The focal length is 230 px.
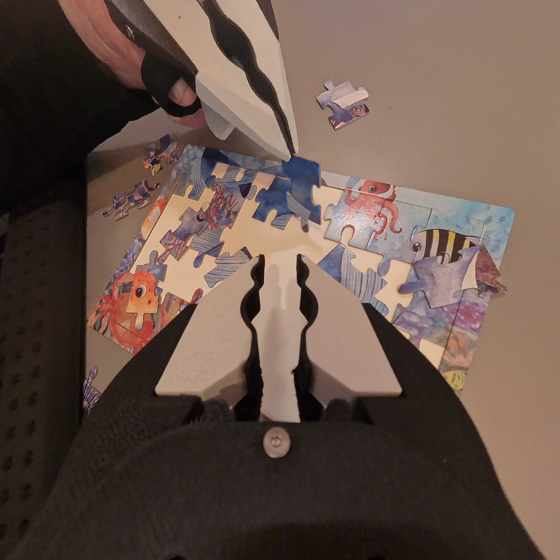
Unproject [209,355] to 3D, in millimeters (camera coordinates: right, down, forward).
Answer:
(-22, 23, 72)

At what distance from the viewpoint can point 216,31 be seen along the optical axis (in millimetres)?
142

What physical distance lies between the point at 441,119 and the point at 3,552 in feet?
1.54

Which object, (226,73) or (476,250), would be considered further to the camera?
(476,250)

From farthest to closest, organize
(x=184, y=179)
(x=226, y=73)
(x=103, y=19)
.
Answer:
(x=184, y=179) → (x=103, y=19) → (x=226, y=73)

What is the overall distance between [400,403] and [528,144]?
229mm

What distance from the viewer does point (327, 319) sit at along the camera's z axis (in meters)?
0.09

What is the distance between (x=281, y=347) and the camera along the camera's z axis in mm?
178

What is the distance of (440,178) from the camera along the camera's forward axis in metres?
0.18

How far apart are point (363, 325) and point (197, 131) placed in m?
0.29

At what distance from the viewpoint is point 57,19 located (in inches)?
7.36

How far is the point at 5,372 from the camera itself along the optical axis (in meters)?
0.21

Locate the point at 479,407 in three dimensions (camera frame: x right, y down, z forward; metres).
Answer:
(0.119, 0.076, 0.140)

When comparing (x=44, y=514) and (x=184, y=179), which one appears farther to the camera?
(x=184, y=179)

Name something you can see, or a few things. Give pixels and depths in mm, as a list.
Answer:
- striped fish [442,242]: 169 mm
- puzzle tray [497,218]: 164 mm
- octopus [372,203]: 191 mm

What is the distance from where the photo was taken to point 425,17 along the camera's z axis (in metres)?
0.23

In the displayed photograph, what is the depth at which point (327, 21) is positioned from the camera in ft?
0.85

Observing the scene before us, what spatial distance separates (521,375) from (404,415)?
0.459 ft
